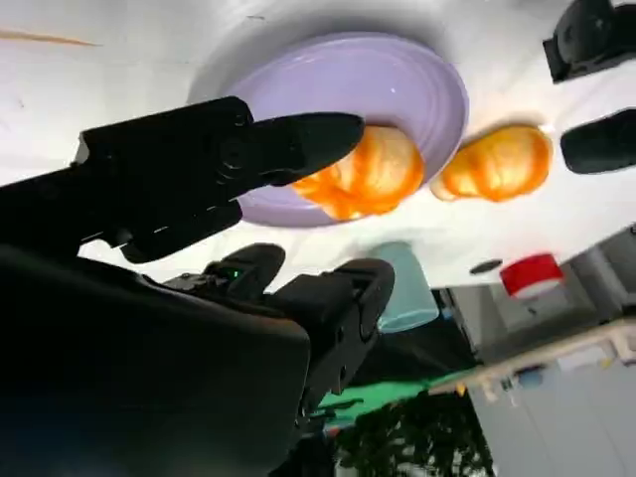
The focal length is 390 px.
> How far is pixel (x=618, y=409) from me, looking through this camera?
6.0 feet
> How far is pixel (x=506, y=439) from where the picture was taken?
7.3 feet
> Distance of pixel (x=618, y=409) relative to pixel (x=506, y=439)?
2.1 feet
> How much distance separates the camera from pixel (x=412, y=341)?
3.5 feet
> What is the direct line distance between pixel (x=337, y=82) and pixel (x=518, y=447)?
8.4 feet
